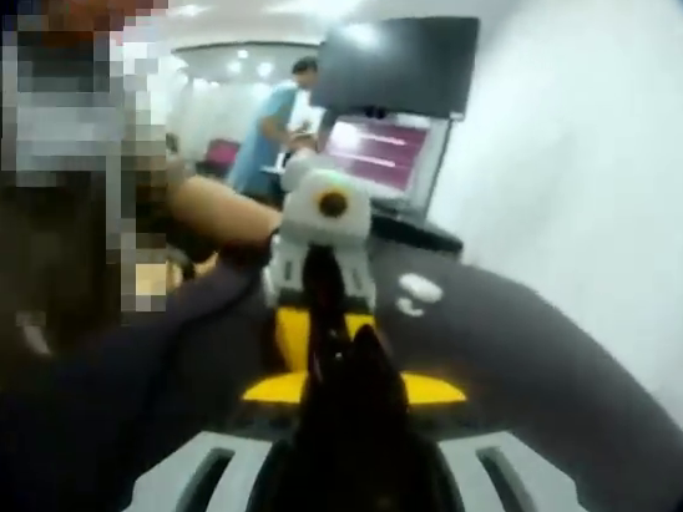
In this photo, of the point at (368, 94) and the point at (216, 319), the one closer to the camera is the point at (216, 319).
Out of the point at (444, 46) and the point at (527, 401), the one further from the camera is the point at (444, 46).
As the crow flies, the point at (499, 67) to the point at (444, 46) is 110.8 centimetres.
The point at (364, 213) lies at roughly 22.8 centimetres from the camera.
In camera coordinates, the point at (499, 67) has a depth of 114.8 centimetres.
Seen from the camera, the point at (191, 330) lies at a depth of 16.2 centimetres.
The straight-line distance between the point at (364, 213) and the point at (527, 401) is 22.8 centimetres.
